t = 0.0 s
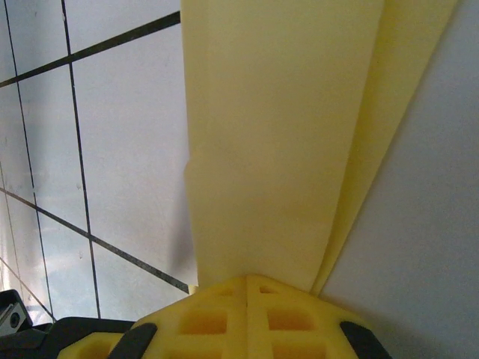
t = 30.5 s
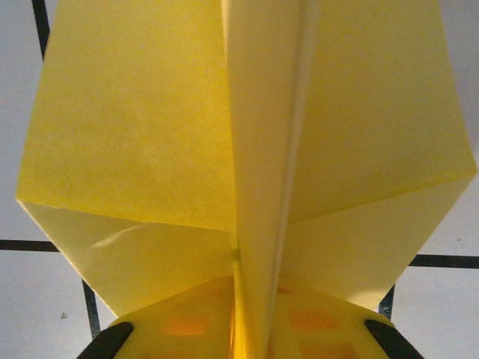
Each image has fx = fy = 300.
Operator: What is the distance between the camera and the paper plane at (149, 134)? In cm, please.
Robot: Around 8.7 cm.
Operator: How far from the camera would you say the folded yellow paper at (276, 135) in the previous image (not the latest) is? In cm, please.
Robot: The folded yellow paper at (276, 135) in the previous image (not the latest) sits about 7.7 cm away.
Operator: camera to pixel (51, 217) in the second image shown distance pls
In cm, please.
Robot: Around 9.3 cm.
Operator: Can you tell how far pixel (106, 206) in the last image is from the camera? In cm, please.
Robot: I'd say 9.2 cm.
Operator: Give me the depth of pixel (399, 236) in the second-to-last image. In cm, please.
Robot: 6.4 cm from the camera.
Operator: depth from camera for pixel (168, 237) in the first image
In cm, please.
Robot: Its depth is about 12.2 cm.
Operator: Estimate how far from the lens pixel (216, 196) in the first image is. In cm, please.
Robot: Roughly 9.7 cm.
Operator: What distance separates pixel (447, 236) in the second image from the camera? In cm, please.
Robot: 8.4 cm, roughly.
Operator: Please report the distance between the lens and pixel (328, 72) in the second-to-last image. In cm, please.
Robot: I'd estimate 6.6 cm.
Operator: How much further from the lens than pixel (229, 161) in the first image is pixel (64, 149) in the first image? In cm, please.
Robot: Approximately 9.1 cm.
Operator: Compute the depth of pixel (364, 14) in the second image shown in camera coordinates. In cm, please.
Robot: 7.9 cm, roughly.
